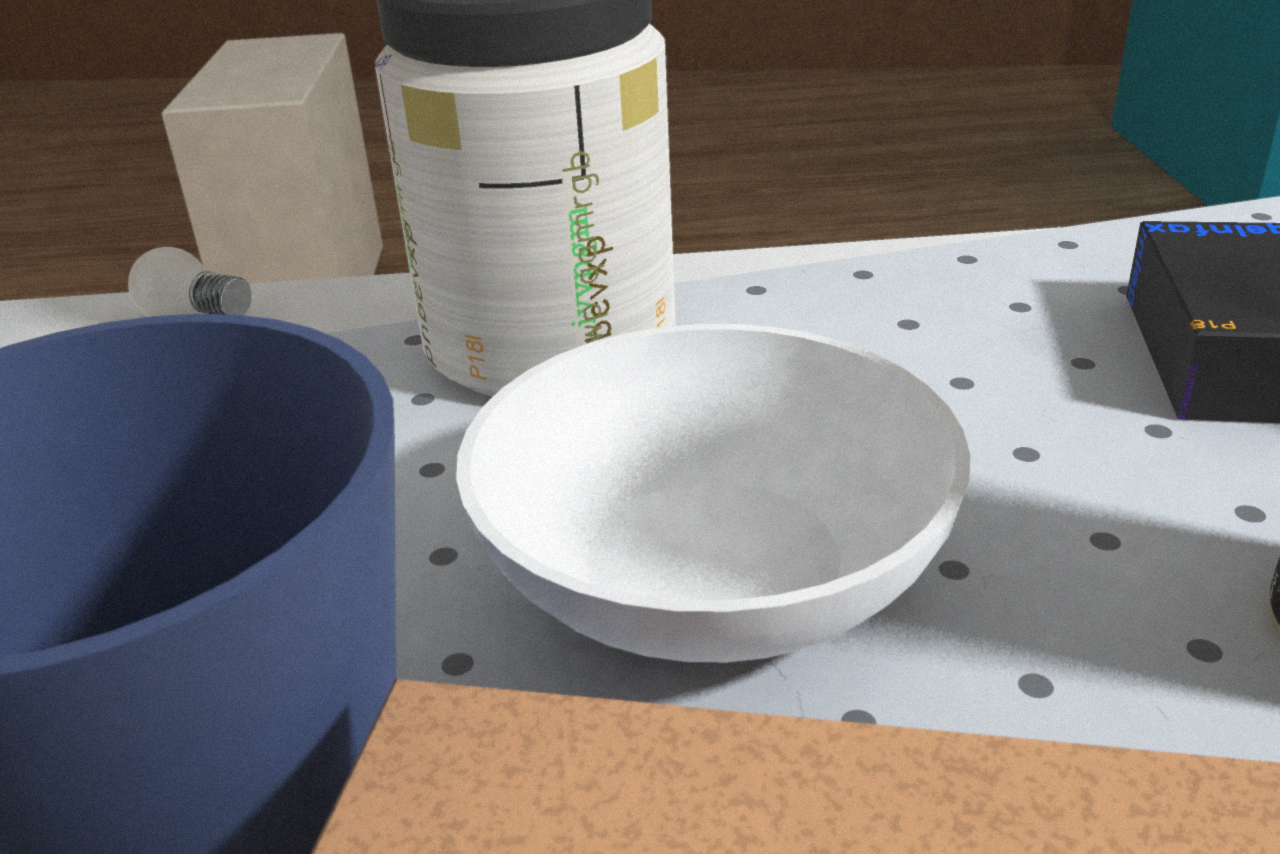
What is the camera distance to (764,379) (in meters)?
0.301

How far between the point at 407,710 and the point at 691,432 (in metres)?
0.153

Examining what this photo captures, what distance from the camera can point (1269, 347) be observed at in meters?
0.303

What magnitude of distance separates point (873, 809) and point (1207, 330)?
0.212 metres

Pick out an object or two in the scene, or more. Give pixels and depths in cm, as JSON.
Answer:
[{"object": "bulb", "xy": [184, 286], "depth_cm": 38.3}, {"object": "jar", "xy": [528, 176], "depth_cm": 30.0}]

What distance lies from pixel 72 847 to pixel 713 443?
18.1 centimetres

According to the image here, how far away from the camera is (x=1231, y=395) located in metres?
0.312

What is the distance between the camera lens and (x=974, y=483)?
0.299m

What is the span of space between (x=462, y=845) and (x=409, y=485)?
0.580 feet

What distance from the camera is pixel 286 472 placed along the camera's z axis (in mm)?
211

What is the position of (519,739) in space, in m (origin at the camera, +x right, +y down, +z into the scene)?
(-0.016, 0.041, 0.156)

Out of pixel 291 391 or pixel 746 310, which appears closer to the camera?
pixel 291 391

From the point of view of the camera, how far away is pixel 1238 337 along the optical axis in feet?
0.994

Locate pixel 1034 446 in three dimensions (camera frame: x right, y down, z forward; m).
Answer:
(0.104, 0.005, 0.312)

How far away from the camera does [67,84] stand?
320.9 cm

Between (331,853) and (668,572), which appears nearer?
(331,853)

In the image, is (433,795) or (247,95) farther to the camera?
(247,95)

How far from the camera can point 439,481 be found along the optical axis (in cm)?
31.2
